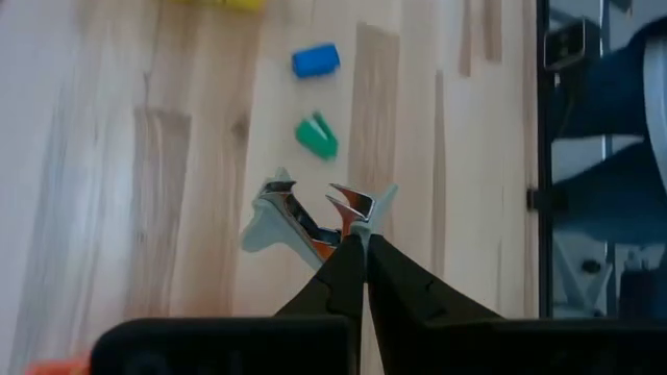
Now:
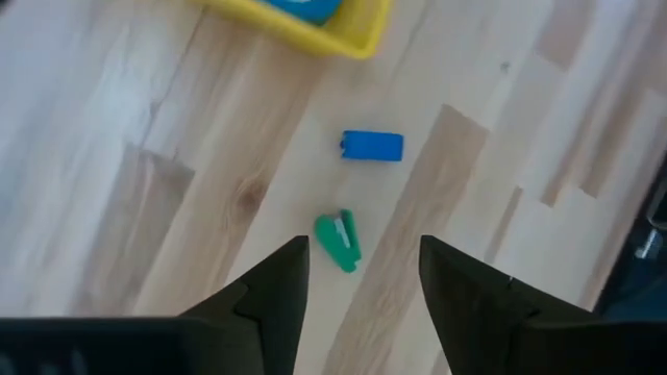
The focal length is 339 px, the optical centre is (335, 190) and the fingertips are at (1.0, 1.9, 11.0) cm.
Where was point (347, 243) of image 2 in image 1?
[325, 136]
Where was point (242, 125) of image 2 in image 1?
[215, 74]
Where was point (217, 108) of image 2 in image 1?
[193, 66]
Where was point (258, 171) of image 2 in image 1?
[239, 105]
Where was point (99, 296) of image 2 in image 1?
[149, 229]
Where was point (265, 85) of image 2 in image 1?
[222, 41]
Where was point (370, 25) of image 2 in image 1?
out of view
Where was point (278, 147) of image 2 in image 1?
[248, 83]
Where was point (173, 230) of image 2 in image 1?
[190, 164]
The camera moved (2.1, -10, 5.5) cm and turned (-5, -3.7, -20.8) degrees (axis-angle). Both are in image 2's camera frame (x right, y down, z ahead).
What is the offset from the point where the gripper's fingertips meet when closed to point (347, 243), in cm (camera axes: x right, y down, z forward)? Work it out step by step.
Same point in image 1: (325, 136)
Lens distortion: small
Without the rotation = (325, 136) rotated by (5, 3.7, 20.8) degrees = (372, 110)
Disparity in y = 110 - 243 = -133 px
Pixels from centre = 110 - 190 = -80 px
Depth = (focal length * move down - pixels from centre * move ahead) / disparity = (339 * (-10) - (-80) * 5.5) / (-133) = (-3390 - (-440)) / (-133) = -2950 / (-133) = 22.2 cm
Right of the camera = (x - centre x) * depth / focal length = (347 - 335) * 22.2 / 339 = 0.8 cm
Down from the camera = (y - centre y) * depth / focal length = (243 - 190) * 22.2 / 339 = 3.5 cm
From the fingertips = (right, down, depth) - fingertips = (0.8, 3.5, 22.2) - (1.0, 1.9, 11.0) = (-0.2, 1.6, 11.2) cm
Would closing now pinch that exact spot? no
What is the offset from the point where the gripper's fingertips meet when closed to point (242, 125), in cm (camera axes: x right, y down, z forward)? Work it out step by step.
Same point in image 1: (215, 74)
Lens distortion: small
Without the rotation = (215, 74) rotated by (5, 3.7, 20.8) degrees = (290, 10)
Disparity in y = 10 - 125 = -115 px
Pixels from centre = 10 - 190 = -180 px
Depth = (focal length * move down - pixels from centre * move ahead) / disparity = (339 * (-10) - (-180) * 5.5) / (-115) = (-3390 - (-990)) / (-115) = -2400 / (-115) = 20.9 cm
Right of the camera = (x - centre x) * depth / focal length = (242 - 335) * 20.9 / 339 = -5.7 cm
Down from the camera = (y - centre y) * depth / focal length = (125 - 190) * 20.9 / 339 = -4.0 cm
From the fingertips = (right, down, depth) - fingertips = (-5.7, -4.0, 20.9) - (1.0, 1.9, 11.0) = (-6.7, -5.9, 9.9) cm
Would closing now pinch that exact spot? no
